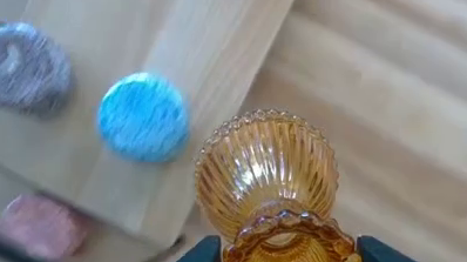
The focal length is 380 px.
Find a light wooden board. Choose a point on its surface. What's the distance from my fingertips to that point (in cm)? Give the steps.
Where the fingertips would meet: at (295, 248), depth ≈ 10.9 cm
Light wooden board: at (182, 26), depth ≈ 30.8 cm
Ahead = object depth − fingertip depth = 30.8 − 10.9 = 19.9 cm
Right of the fingertips ≈ -7.3 cm
Down from the fingertips ≈ -14.7 cm
Total distance = √(ahead² + right² + down²) = √(19.9² + (-7.3)² + (-14.7)²) = 25.8 cm
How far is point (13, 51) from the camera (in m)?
0.270
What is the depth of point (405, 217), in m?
0.351
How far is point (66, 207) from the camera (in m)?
0.317
